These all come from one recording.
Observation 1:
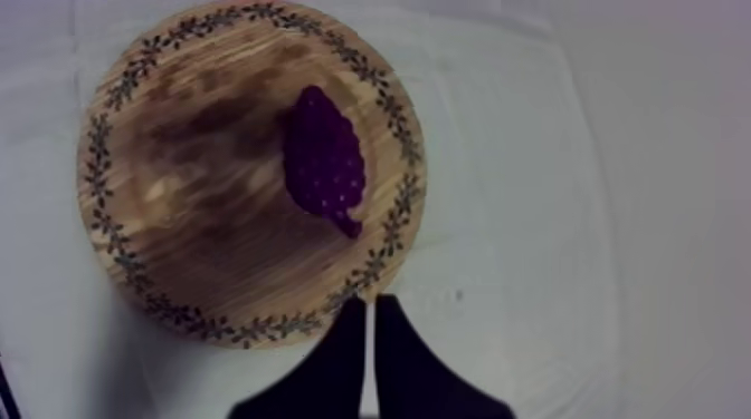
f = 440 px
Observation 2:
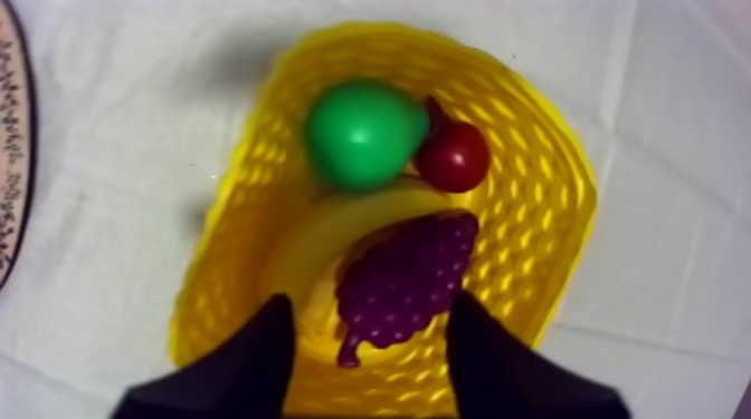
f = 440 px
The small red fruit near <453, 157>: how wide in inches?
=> 1.7 inches
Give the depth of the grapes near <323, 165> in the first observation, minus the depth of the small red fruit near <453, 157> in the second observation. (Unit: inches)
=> 2.6 inches
